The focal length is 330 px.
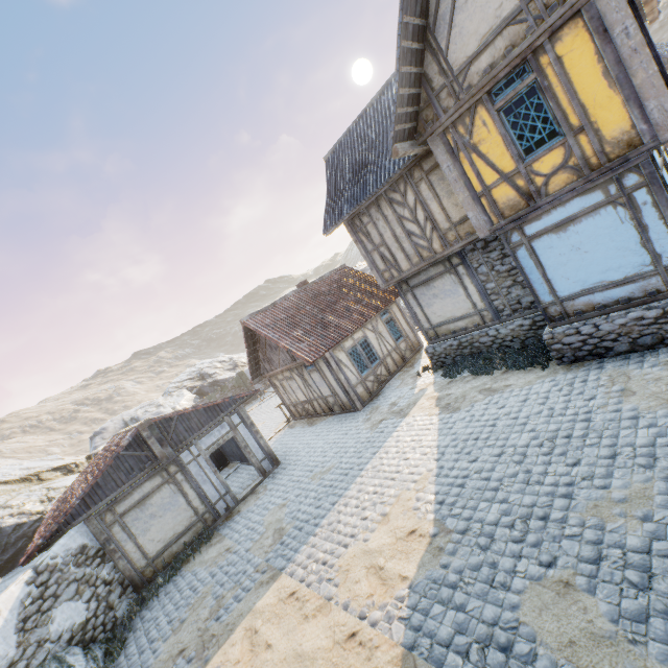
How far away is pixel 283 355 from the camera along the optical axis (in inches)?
618

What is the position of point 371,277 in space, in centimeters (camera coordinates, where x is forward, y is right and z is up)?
(1905, 211, 324)

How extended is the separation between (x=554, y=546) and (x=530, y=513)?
0.71 m

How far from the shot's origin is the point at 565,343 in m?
8.66

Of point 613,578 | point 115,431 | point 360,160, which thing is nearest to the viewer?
point 613,578

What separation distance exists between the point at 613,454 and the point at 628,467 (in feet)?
1.21

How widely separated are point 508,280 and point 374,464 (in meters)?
7.10

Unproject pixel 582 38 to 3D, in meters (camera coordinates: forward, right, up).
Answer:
(6.29, 4.68, 5.57)

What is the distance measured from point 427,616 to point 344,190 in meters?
12.3

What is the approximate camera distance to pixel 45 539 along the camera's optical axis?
9211 mm

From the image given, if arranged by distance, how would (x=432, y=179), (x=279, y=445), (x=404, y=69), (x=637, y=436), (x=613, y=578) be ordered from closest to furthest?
(x=613, y=578), (x=637, y=436), (x=404, y=69), (x=432, y=179), (x=279, y=445)

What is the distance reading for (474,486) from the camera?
6.80 metres

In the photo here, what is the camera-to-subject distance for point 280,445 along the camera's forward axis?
1616 cm

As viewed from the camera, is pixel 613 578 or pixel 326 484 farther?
pixel 326 484

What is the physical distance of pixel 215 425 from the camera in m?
12.8

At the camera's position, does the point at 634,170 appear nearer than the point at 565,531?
No

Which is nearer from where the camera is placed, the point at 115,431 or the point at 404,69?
the point at 404,69

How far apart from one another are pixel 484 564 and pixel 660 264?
6.96 m

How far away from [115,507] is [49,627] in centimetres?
291

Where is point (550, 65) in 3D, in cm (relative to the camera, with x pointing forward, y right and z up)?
(672, 436, 541)

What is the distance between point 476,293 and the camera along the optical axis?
1148 centimetres

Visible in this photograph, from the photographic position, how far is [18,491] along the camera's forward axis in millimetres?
19562

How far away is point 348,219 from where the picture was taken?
41.6 ft
